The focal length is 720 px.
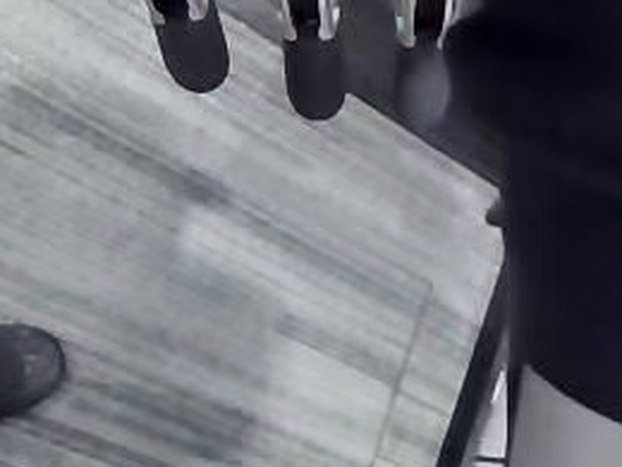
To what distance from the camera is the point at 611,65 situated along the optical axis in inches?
1.93

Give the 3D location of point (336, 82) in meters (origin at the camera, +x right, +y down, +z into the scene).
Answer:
(0.006, -0.037, 0.179)

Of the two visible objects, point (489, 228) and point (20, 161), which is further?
point (489, 228)

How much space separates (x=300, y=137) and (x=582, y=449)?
642 millimetres

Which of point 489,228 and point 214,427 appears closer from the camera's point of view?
point 214,427

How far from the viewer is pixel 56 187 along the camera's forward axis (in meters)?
0.617

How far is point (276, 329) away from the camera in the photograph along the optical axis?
662mm

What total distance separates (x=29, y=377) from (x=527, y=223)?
0.557m

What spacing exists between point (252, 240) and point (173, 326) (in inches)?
3.90

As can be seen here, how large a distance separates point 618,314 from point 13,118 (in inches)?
24.27

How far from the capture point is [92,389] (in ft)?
1.976

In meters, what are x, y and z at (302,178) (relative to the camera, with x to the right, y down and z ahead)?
(-0.007, -0.052, 0.694)

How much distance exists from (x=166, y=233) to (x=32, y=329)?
0.401 ft

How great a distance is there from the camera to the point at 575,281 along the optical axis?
0.197 feet

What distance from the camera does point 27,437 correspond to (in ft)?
1.914

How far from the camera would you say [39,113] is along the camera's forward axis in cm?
62.1

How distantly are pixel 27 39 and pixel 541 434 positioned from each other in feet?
2.069

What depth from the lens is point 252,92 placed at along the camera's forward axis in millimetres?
689

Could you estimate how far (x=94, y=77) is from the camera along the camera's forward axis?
0.640m

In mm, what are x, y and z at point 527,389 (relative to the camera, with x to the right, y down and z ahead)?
(23, 17, 74)
